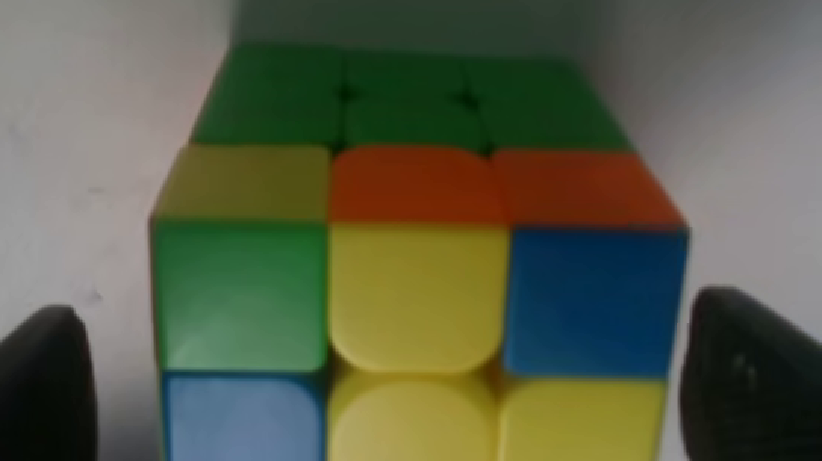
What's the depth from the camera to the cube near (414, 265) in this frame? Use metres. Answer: 0.102 m from the camera.
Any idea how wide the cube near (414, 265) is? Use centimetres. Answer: My estimate is 2.0 cm.
